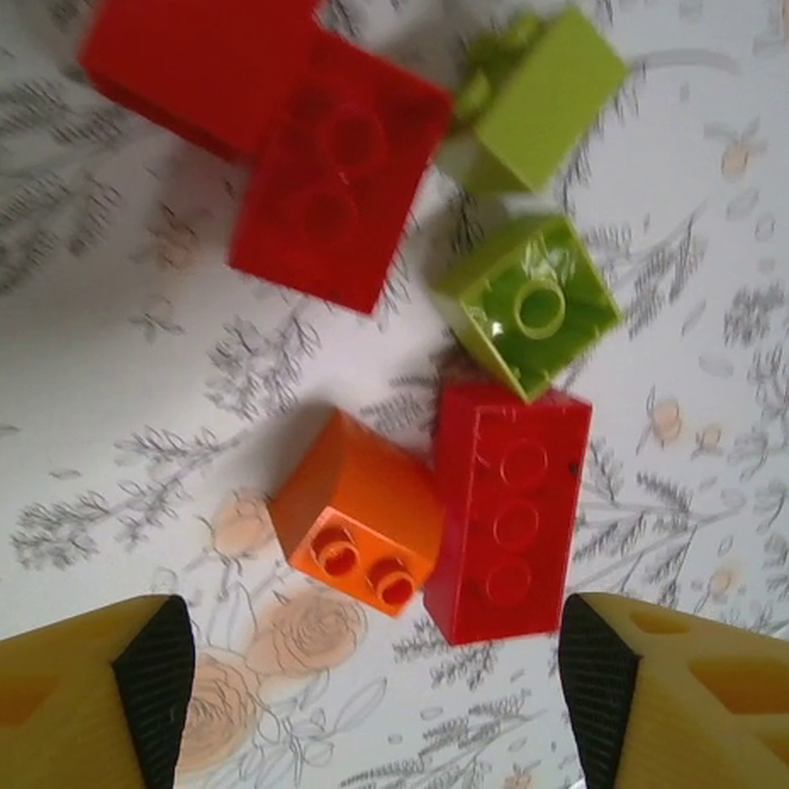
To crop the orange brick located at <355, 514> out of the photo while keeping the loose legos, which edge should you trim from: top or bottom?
bottom
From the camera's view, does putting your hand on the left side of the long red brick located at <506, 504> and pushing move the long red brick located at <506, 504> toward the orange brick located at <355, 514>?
no
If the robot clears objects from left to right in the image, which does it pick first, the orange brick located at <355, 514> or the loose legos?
the orange brick
